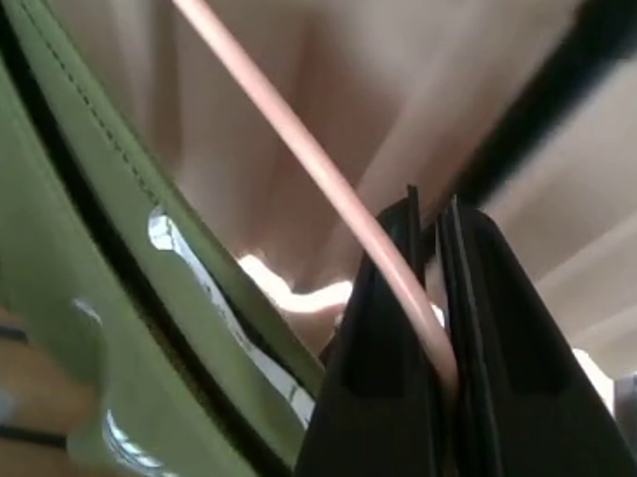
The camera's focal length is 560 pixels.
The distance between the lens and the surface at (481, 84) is 57.1 cm.
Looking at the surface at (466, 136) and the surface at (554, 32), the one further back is the surface at (466, 136).
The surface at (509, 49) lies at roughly 52.3 cm from the camera.
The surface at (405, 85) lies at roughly 58.6 cm from the camera.
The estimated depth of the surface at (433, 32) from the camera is 51.0 cm.
